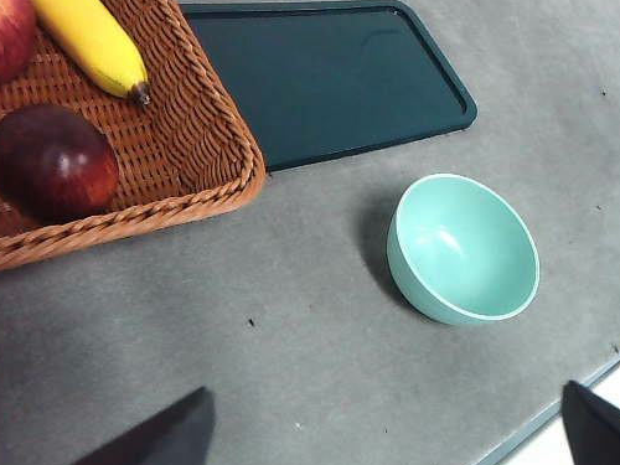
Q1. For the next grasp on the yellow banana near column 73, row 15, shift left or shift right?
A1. Left

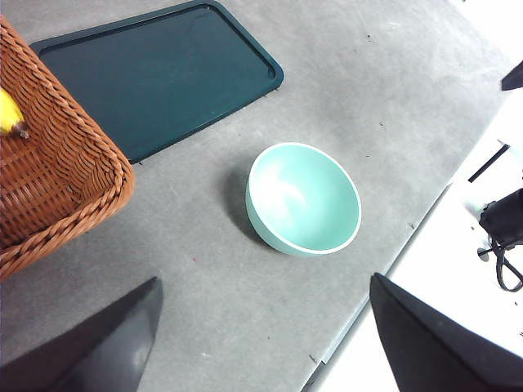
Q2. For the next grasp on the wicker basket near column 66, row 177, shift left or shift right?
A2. Left

